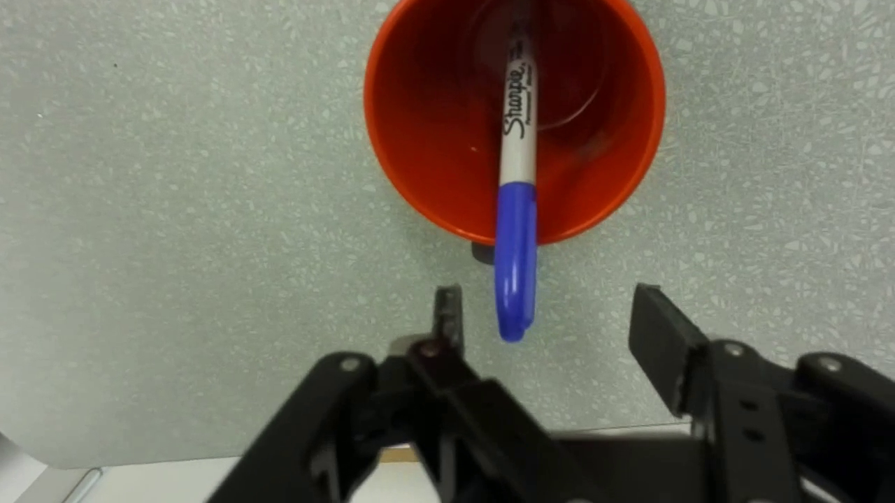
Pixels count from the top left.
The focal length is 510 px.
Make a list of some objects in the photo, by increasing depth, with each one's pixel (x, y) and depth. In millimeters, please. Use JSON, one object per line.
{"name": "blue sharpie marker", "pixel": [515, 244], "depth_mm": 157}
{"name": "red cup", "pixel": [433, 86], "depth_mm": 196}

